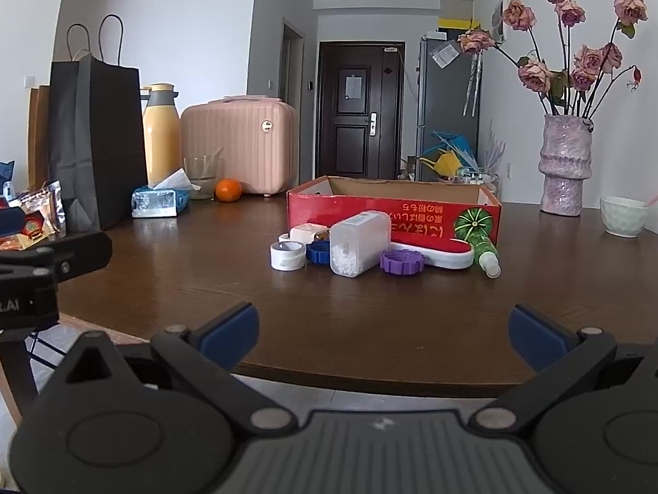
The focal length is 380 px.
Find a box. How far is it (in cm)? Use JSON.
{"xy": [419, 207], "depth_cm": 56.2}
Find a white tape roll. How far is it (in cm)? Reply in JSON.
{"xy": [288, 256], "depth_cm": 45.5}
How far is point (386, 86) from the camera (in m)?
4.97
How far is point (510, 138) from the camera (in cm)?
220.0
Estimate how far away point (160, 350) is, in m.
0.07
